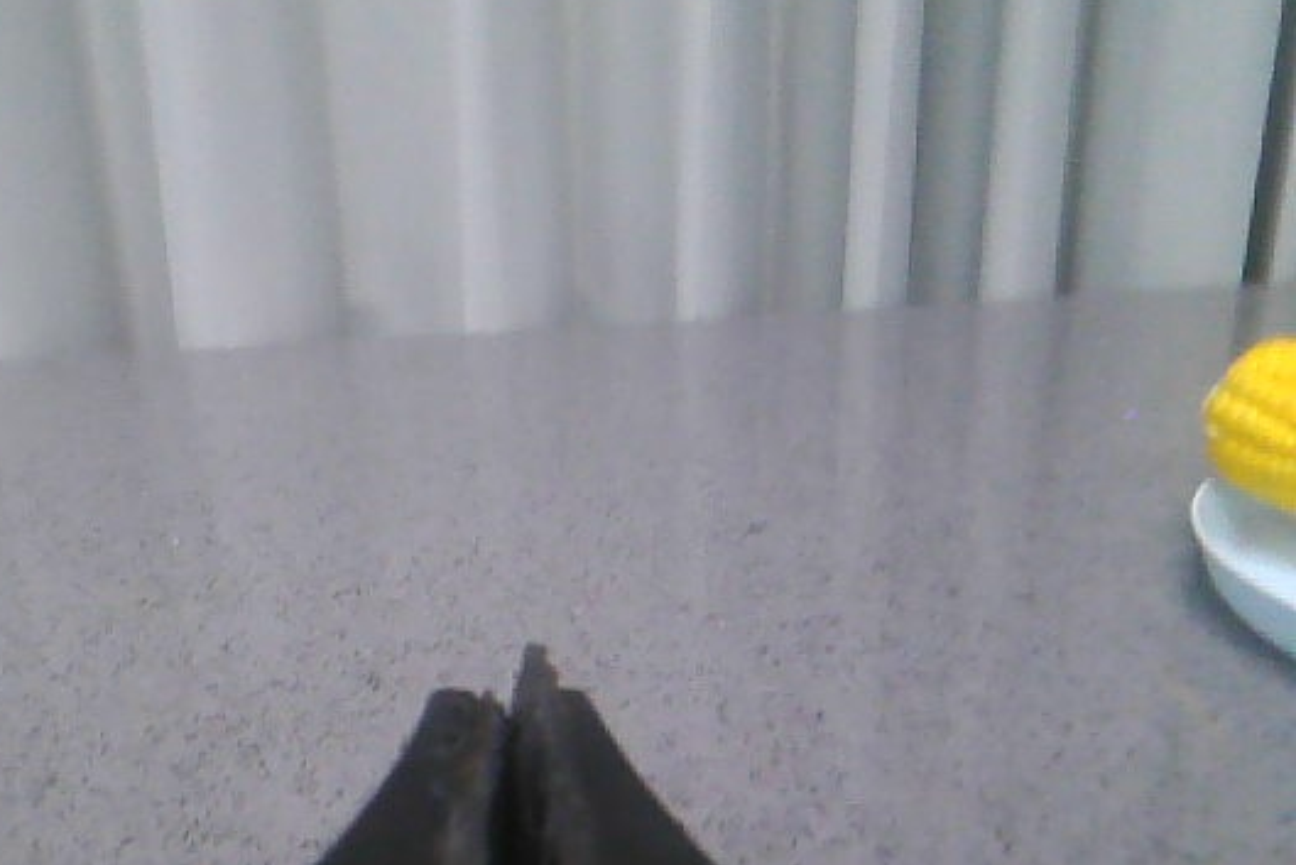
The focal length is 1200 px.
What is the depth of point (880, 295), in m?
0.743
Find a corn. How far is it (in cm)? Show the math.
Pixel: (1250, 410)
Edge pixels: (1249, 351), (1249, 493)
Span in the image = 493 - 351 = 142 px
Real span ≈ 4.4 cm
Distance = focal length × real span / span in the image = 1200 × 4.4 / 142 = 37.2 cm
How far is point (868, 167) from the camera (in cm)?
72.0
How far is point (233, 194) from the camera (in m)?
0.707
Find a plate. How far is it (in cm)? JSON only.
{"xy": [1243, 532], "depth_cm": 37.1}
